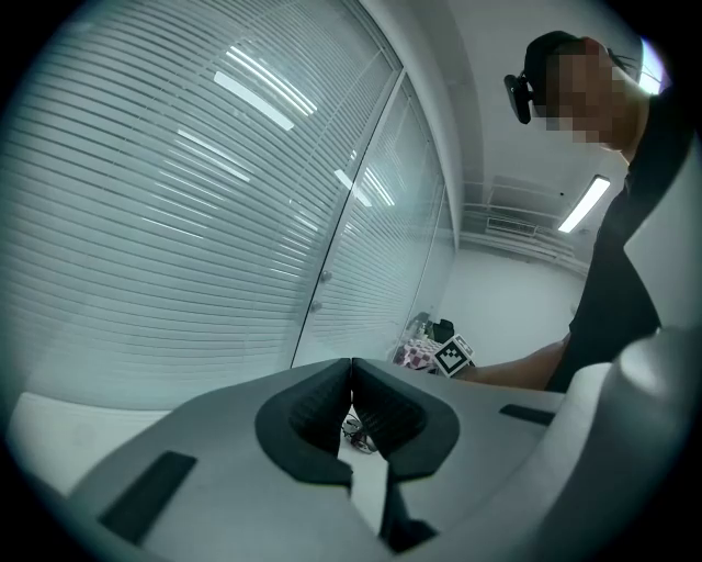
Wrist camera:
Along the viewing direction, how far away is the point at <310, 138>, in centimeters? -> 38.5
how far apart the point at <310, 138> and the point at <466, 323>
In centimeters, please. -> 431.3
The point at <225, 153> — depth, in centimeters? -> 24.7
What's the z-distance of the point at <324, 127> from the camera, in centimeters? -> 40.0
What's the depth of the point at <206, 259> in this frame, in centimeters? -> 28.5
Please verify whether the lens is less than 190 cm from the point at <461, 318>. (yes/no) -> no
